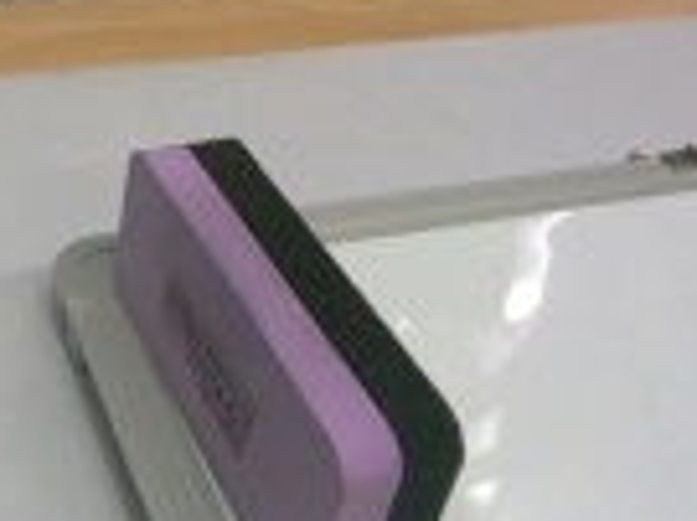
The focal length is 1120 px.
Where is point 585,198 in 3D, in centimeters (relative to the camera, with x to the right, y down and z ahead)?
(7.3, -2.1, 38.5)

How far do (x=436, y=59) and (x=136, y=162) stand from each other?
0.704 feet

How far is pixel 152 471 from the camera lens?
26.3 cm

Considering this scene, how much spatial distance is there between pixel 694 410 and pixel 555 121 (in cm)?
15.0

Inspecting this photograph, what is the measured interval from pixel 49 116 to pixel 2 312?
102 millimetres

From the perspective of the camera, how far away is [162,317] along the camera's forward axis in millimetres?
277

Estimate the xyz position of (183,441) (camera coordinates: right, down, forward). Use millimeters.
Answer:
(-40, 43, 273)

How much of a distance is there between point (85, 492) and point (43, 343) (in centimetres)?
5.2

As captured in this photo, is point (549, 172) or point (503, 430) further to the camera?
point (549, 172)

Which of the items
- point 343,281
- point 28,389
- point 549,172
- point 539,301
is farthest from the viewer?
point 549,172

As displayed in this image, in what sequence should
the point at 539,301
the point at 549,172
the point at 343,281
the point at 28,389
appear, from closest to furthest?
the point at 343,281
the point at 28,389
the point at 539,301
the point at 549,172

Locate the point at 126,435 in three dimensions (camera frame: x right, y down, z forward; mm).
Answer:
(-53, 42, 269)

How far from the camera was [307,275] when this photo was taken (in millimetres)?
250

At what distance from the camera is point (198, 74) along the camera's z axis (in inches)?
16.71

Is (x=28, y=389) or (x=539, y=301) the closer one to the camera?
(x=28, y=389)

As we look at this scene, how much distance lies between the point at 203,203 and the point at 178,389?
4.7cm

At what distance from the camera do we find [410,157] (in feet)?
1.325

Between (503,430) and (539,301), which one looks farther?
(539,301)

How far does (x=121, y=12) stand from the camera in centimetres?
49.5

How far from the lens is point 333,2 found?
534 millimetres

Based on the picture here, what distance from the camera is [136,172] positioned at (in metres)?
0.278

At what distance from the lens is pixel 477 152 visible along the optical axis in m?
0.414

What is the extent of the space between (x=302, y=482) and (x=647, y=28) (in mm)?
354
